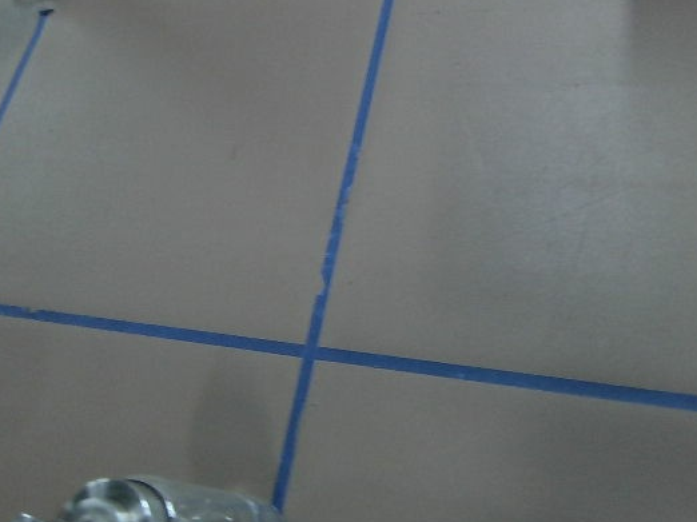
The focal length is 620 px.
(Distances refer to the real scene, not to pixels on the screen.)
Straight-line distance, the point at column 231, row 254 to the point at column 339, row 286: 0.100 m.
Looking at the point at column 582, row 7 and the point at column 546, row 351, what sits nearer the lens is the point at column 546, row 351.
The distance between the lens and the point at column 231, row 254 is 0.513 m.
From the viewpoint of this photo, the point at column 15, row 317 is 0.543 m away.
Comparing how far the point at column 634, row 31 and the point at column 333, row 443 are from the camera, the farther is the point at column 634, row 31.
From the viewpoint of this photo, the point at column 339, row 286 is 0.477 m away.
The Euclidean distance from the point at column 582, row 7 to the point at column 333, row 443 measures 0.411 m.
